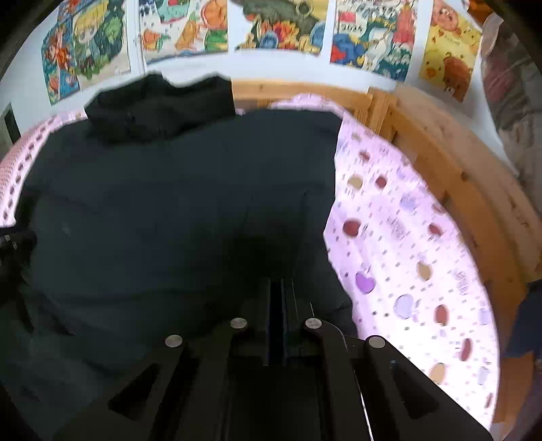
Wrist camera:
I'd like the distance from the camera to the bed sheet located at column 406, row 254. Round it. Answer: approximately 0.15 m
how far between the spot at pixel column 156, row 74 and the spot at pixel column 141, row 122
Round it. Answer: approximately 0.08 m
the depth at the spot at pixel column 275, row 88? Round it. Answer: approximately 0.44 m
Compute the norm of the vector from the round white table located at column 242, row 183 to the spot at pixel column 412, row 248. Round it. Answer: This image doesn't seem to have a round white table in it.
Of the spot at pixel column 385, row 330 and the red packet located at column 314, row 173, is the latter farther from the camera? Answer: I can't tell, because I don't see any red packet.
